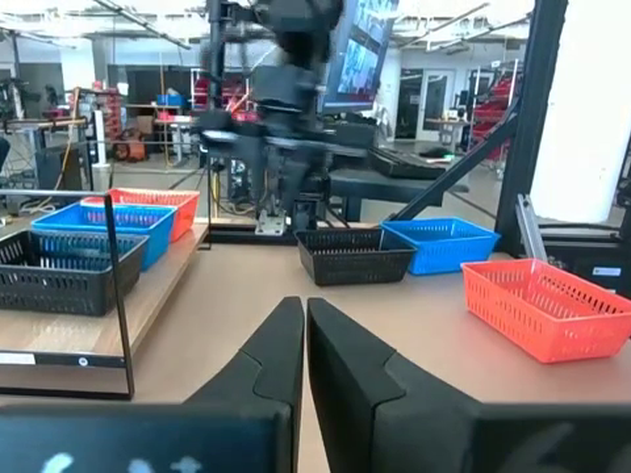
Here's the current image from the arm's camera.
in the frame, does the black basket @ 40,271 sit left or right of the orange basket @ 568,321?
Left
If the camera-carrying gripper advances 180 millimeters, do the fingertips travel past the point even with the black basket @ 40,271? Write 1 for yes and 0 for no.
0
